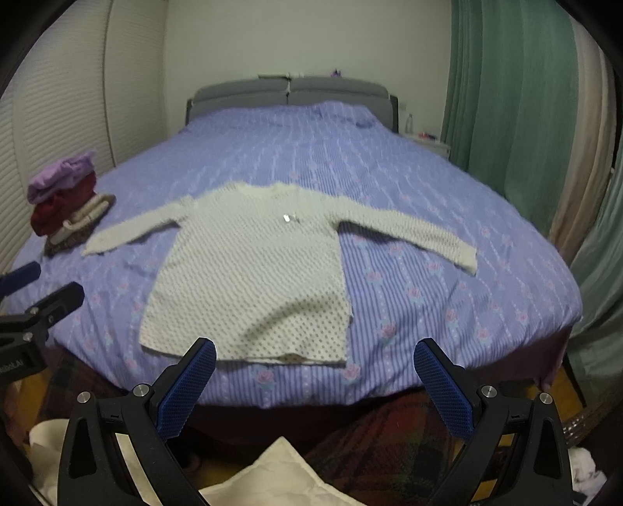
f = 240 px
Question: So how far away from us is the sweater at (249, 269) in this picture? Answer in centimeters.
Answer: 32.7 centimeters

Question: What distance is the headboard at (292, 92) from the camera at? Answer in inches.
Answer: 63.6 inches

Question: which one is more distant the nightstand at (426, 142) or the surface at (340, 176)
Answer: The nightstand at (426, 142)

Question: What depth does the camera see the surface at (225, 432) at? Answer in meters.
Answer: 0.324 meters

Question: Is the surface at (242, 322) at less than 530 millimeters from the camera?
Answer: Yes

